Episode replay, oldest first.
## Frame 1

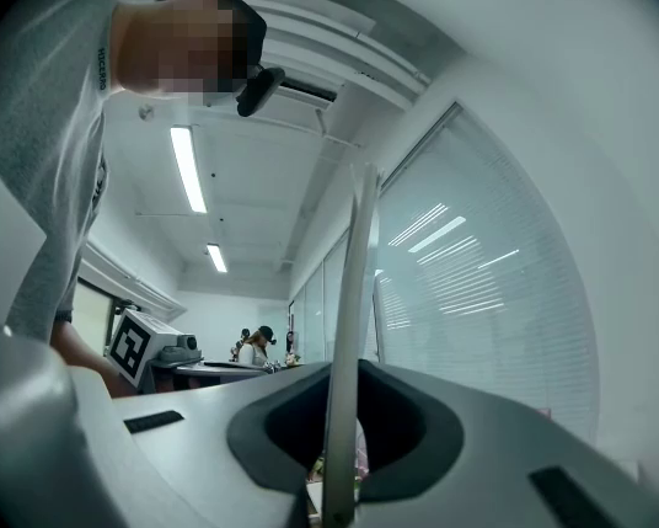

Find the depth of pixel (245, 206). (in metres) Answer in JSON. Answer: {"result_m": 2.94}
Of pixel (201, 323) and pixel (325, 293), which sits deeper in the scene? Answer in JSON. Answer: {"result": "pixel (201, 323)"}
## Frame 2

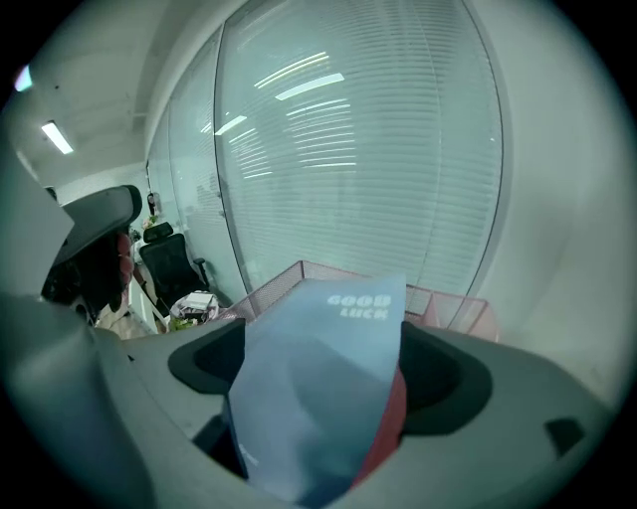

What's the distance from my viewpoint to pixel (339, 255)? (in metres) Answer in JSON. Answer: {"result_m": 0.51}
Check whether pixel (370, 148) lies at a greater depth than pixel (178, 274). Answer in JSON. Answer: {"result": false}
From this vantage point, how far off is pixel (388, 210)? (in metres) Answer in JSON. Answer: {"result_m": 0.38}
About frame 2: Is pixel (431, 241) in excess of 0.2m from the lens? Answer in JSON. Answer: {"result": true}
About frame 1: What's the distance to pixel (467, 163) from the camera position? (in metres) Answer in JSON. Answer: {"result_m": 0.66}
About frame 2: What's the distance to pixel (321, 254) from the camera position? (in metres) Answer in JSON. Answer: {"result_m": 0.54}
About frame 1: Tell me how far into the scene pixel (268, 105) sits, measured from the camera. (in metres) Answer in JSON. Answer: {"result_m": 1.52}
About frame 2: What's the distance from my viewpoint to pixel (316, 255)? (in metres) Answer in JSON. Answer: {"result_m": 0.55}
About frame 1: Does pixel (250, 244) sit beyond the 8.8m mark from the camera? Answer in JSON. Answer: {"result": false}
